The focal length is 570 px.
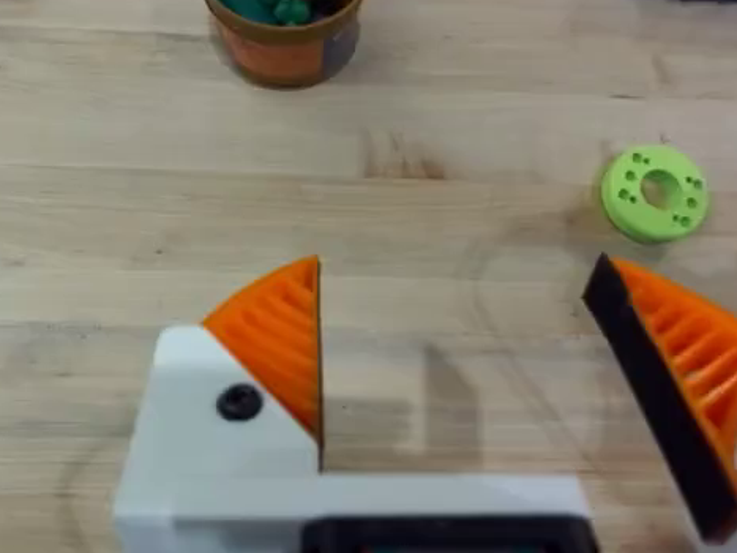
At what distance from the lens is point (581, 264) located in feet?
1.509

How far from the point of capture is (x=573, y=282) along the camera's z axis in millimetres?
455

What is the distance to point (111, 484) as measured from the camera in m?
0.365

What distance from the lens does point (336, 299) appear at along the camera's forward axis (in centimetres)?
42.5
